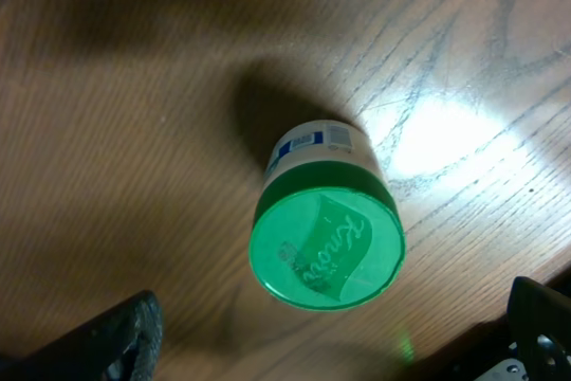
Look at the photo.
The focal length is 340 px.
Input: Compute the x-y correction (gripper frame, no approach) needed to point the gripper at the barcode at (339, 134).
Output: It's 0.005 metres to the right and 0.025 metres up.
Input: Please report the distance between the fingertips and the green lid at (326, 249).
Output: The green lid at (326, 249) is 0.045 metres away.
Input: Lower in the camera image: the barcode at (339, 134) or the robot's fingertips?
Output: In the camera image, the robot's fingertips appear lower than the barcode at (339, 134).
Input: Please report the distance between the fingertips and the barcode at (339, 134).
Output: The barcode at (339, 134) is 0.098 metres away.
